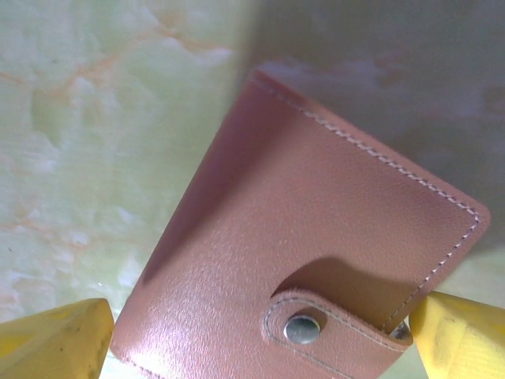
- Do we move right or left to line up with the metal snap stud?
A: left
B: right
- B
